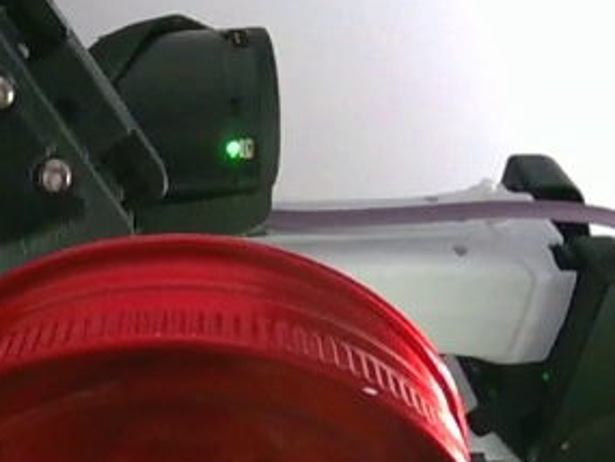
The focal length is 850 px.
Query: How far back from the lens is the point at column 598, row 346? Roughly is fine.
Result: About 33 cm.
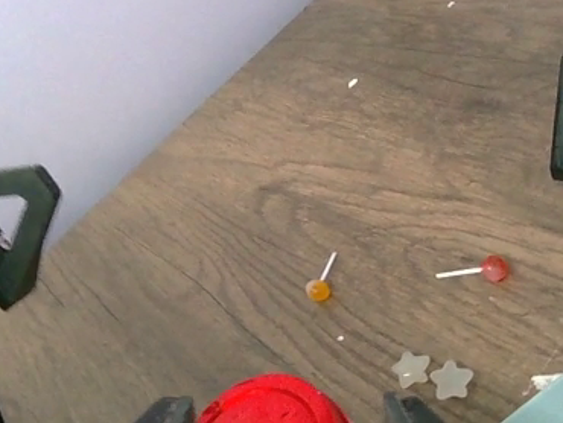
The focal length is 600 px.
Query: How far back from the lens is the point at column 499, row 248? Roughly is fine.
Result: About 35 cm.
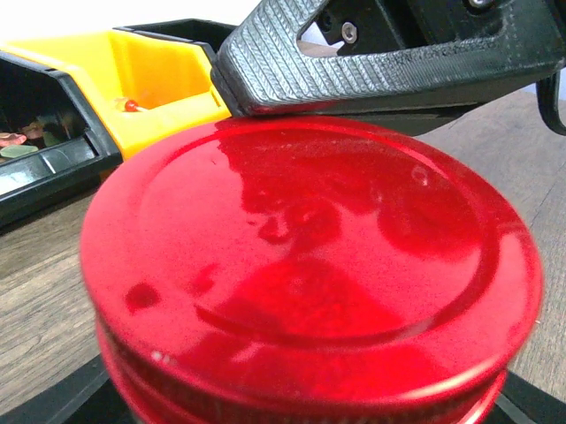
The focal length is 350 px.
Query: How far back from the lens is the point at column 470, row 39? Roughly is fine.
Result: About 8 cm.
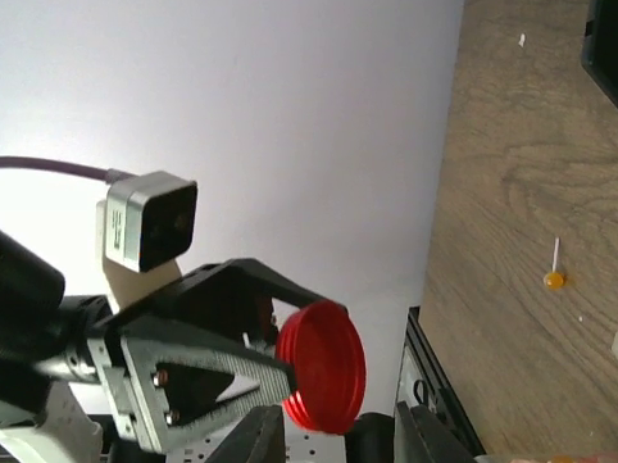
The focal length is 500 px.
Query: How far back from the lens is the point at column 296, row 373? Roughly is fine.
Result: About 23 cm.
